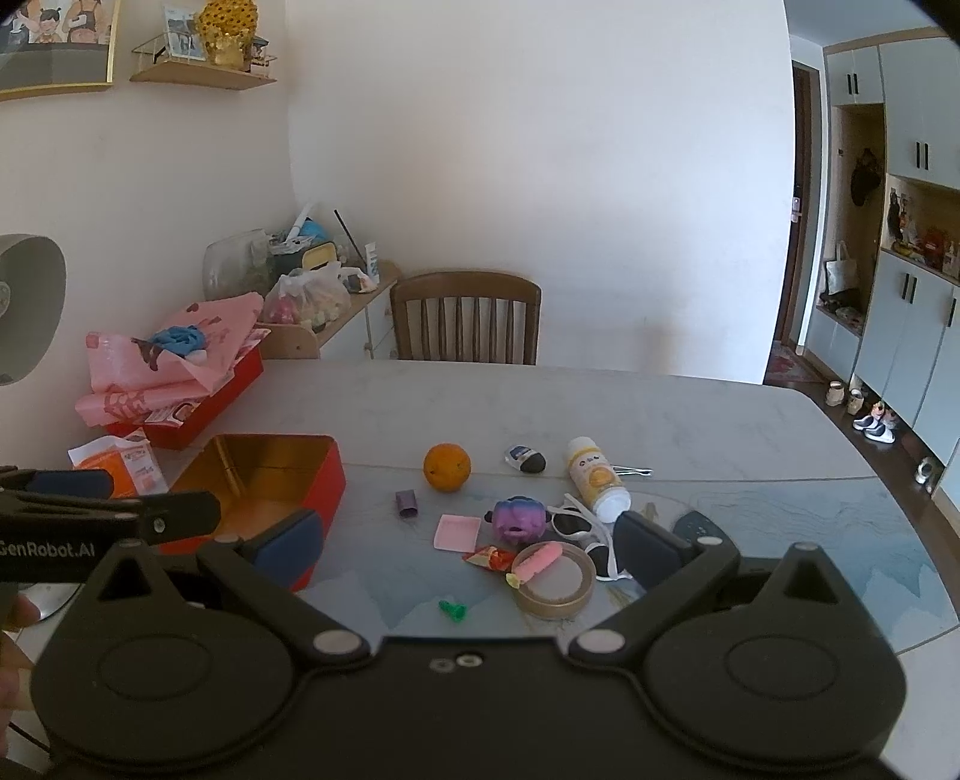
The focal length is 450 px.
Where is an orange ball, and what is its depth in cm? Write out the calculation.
Location: (448, 461)
Edges: (447, 443), (447, 492)
Size in the image = 492 − 443 = 49 px
Physical size ≈ 5.4 cm
Depth = focal length × physical size / size in the image = 450 × 5.4 / 49 = 49.6 cm
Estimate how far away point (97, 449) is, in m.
0.417
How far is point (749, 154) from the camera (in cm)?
99.9
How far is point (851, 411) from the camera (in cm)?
189.8
